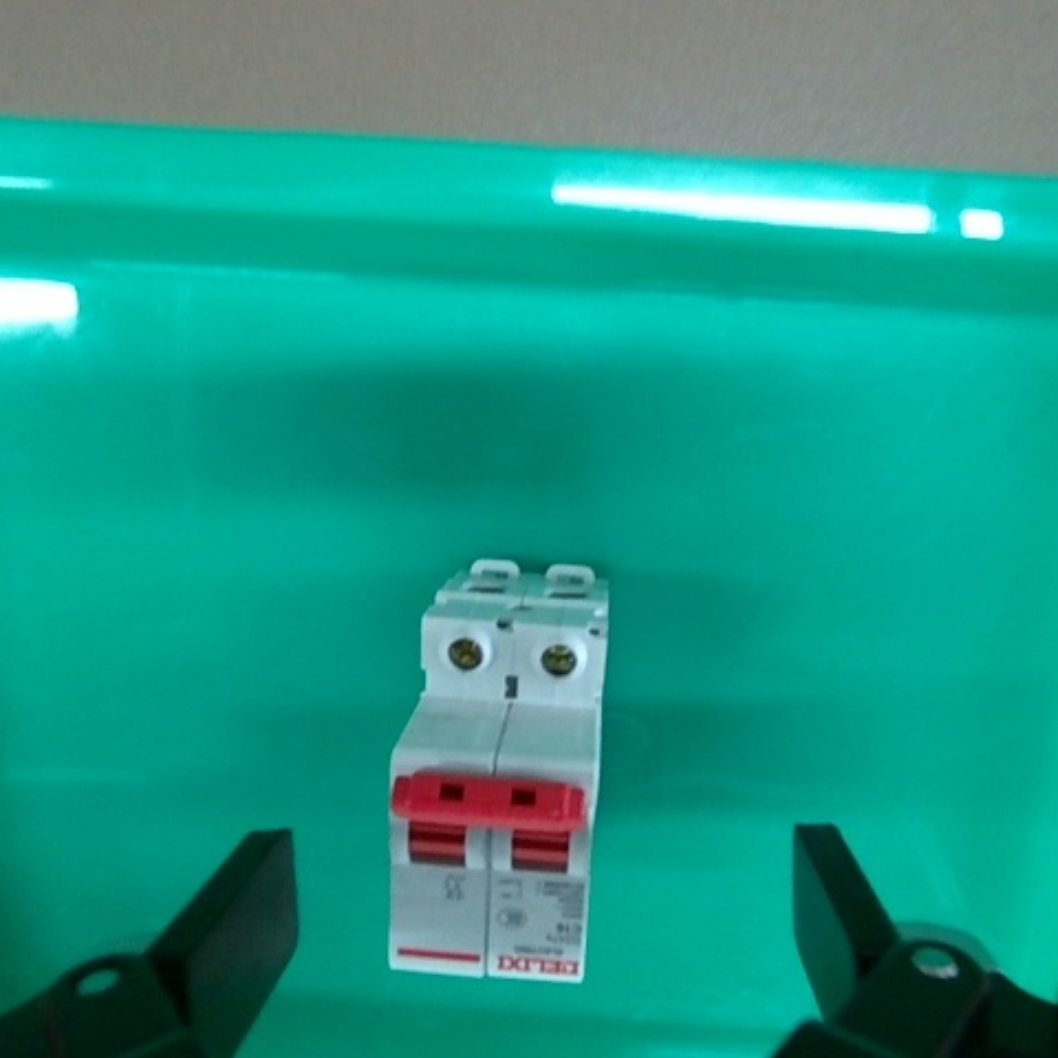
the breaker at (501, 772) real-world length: 8.7 cm
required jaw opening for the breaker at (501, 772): 3.5 cm
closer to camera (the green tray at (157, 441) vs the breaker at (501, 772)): the breaker
